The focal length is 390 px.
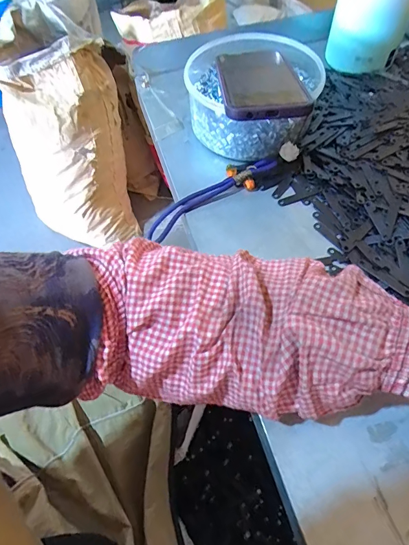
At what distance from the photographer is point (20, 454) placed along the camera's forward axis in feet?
1.41

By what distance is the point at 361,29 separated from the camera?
474mm

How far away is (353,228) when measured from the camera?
376 mm

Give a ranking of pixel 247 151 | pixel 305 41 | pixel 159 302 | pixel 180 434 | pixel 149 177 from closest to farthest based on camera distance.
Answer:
pixel 159 302
pixel 247 151
pixel 180 434
pixel 305 41
pixel 149 177

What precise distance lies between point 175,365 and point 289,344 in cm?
8.2

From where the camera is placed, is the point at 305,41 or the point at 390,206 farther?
the point at 305,41

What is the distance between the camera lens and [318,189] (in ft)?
1.33

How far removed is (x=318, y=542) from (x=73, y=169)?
1146 millimetres

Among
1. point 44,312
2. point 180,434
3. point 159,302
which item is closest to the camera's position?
point 44,312

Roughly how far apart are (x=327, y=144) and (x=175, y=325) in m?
0.29

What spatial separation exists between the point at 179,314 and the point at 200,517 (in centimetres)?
46.9

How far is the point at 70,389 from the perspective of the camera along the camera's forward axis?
258 mm

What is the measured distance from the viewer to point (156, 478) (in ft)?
1.45

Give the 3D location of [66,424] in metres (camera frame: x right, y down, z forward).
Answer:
(-0.161, 0.178, 0.449)

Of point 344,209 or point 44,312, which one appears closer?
point 44,312

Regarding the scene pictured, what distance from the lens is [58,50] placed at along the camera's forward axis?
102.2cm

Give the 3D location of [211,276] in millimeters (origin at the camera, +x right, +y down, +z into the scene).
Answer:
(5, 3, 273)

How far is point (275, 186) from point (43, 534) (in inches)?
15.86

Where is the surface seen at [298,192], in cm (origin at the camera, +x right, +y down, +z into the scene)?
(10.0, -8.5, 41.0)

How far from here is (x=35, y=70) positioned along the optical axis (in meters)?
1.03

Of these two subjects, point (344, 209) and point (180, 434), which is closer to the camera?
point (344, 209)

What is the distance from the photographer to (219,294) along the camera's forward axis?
0.27 metres

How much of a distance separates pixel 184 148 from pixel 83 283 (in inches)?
10.55
